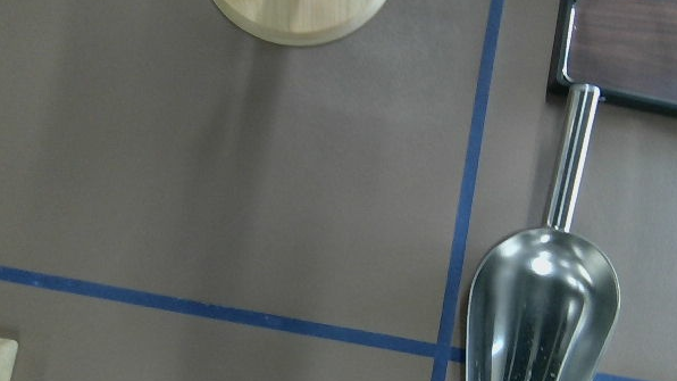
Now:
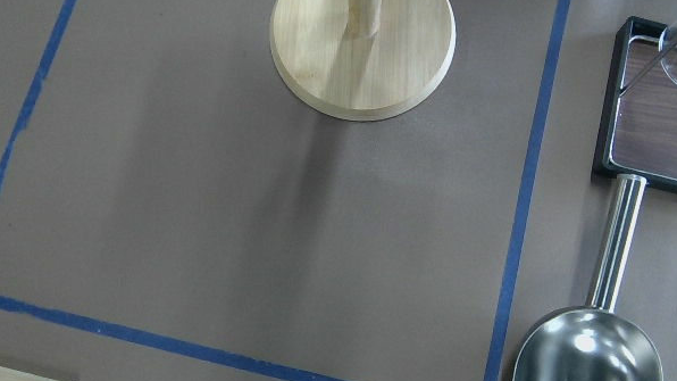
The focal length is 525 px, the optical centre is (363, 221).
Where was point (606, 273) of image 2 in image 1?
[560, 191]
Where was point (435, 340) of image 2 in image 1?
[391, 273]
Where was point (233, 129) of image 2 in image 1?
[164, 61]
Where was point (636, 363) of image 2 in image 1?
[593, 281]
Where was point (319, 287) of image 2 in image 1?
[267, 225]
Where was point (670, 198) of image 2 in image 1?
[627, 113]
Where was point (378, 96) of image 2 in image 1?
[319, 16]
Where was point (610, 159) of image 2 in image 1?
[564, 74]
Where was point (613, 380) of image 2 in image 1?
[571, 301]
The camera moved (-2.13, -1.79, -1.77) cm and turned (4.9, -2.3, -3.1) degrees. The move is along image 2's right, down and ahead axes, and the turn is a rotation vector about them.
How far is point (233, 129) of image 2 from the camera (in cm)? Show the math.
Match in image 1: (164, 61)
Lens distortion: small
Without the rotation = (164, 61) rotated by (-4.9, 2.3, 3.1) degrees = (199, 101)
Shift in x = 199 - 233 = -34 px
Pixels from centre = 199 - 363 = -164 px
Depth = (focal length · move right - pixels from centre · move ahead) / shift = (525 · (-2.13) - (-164) · (-1.77)) / (-34) = (-1118.25 - 290.28) / (-34) = -1408.53 / (-34) = 41.4 cm
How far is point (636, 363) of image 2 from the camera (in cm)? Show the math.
Match in image 1: (593, 281)
Lens distortion: small
Without the rotation = (593, 281) rotated by (-4.9, 2.3, 3.1) degrees = (617, 342)
Shift in y = 342 - 363 = -21 px
Pixels from centre = 342 - 221 = 121 px
Depth = (focal length · move down - pixels from centre · move ahead) / shift = (525 · (-1.79) - 121 · (-1.77)) / (-21) = (-939.75 - (-214.17)) / (-21) = -725.58 / (-21) = 34.6 cm
